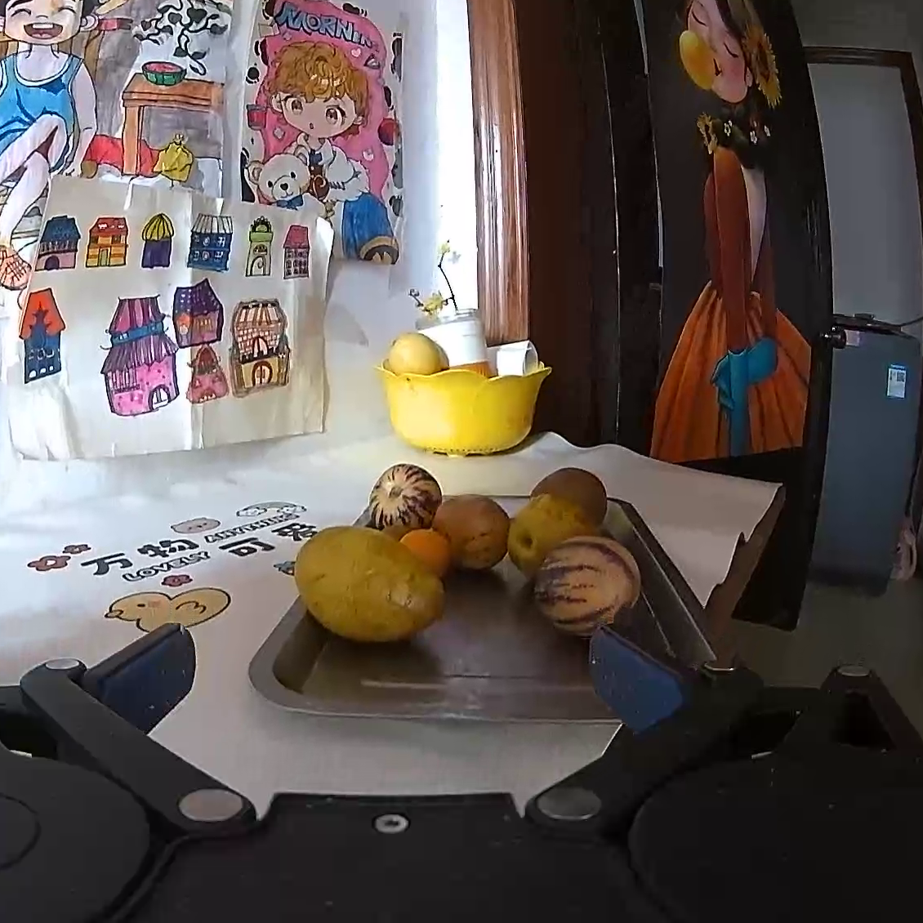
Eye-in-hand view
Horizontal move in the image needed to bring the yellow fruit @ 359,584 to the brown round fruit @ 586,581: right.
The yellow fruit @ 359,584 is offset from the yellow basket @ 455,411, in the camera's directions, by 0.083m left, 0.121m down and 0.382m back.
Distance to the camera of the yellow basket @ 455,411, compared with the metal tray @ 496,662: farther.
